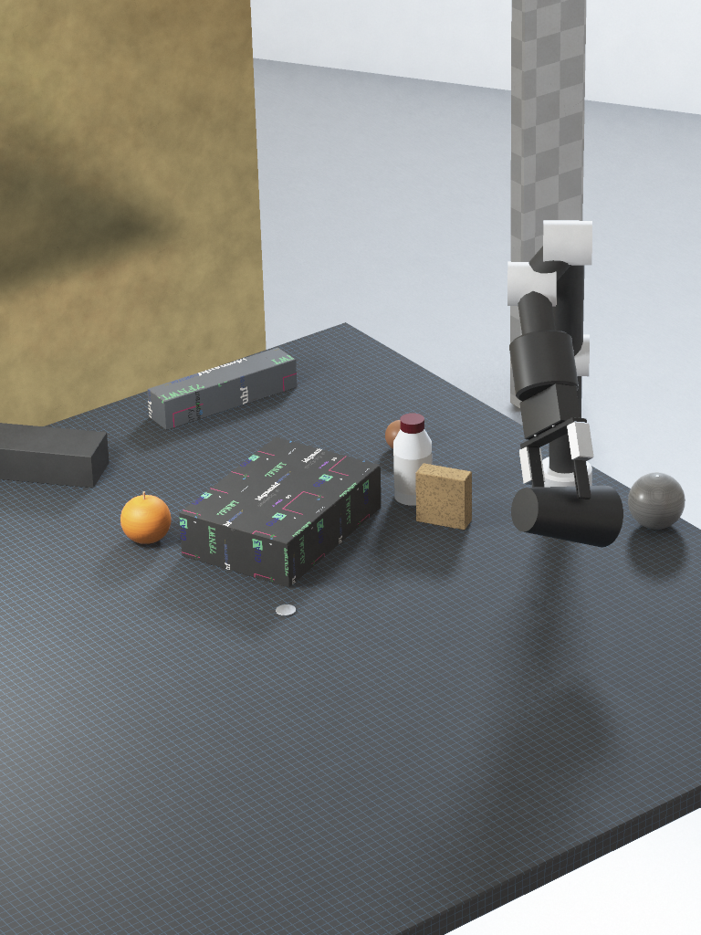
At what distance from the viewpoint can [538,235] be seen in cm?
514.0

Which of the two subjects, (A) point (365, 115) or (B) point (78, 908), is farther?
(A) point (365, 115)

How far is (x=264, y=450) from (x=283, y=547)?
0.745 feet

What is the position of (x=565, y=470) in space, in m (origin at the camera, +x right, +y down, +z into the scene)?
(0.267, 0.004, 3.409)

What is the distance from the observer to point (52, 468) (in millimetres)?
3479

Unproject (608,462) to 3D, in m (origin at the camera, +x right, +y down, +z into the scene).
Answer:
(0.480, -0.009, 5.115)

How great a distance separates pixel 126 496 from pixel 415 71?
3563 millimetres

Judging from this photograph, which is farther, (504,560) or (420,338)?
(420,338)

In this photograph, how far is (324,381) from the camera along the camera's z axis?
3.722 m

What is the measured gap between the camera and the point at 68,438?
11.484 ft

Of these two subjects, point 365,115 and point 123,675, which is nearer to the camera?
point 123,675

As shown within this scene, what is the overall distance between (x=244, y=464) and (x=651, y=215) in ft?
9.379

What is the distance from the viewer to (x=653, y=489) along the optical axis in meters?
3.315

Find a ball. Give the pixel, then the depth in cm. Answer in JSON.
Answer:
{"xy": [656, 500], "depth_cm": 331.2}

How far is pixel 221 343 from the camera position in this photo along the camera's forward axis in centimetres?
405.3

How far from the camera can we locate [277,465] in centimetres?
339.4

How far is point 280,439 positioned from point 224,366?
0.840 ft

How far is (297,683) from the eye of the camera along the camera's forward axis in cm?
308.0
